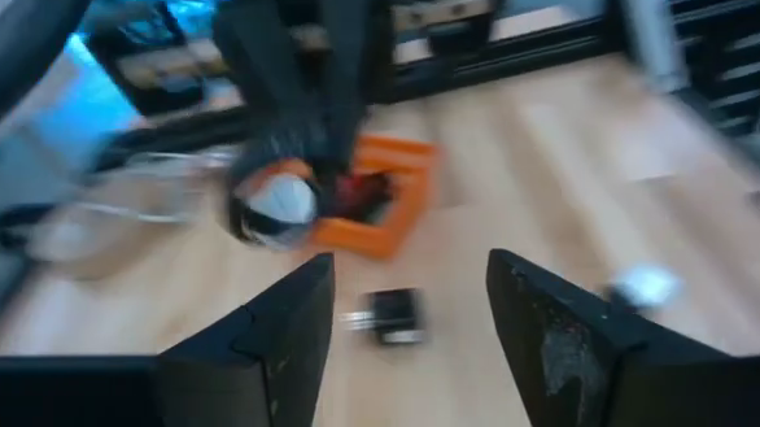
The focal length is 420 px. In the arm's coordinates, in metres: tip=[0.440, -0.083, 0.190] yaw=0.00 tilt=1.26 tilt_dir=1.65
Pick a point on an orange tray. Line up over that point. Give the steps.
Orange tray: at (381, 200)
Spot straight below the gripper: below the picture
Error right in the picture ≈ -0.046 m
Error up in the picture ≈ 0.243 m
Picture right, in the arm's axes = (cos(yaw), sin(yaw)) = (cos(0.00), sin(0.00)) = (1.000, 0.000)
Picture up, in the arm's axes = (-sin(yaw), cos(yaw)) = (0.000, 1.000)
Move = error right * picture right + error up * picture up = -0.046 * (1.000, 0.000) + 0.243 * (0.000, 1.000) = (-0.046, 0.243) m
Goal = tip + move = (0.440, -0.083) + (-0.046, 0.243) = (0.394, 0.160) m
Distance to move = sqrt((-0.046)^2 + 0.243^2) = 0.247 m
Lined up before the move (within 0.02 m)? 0.247 >= 0.02, so no
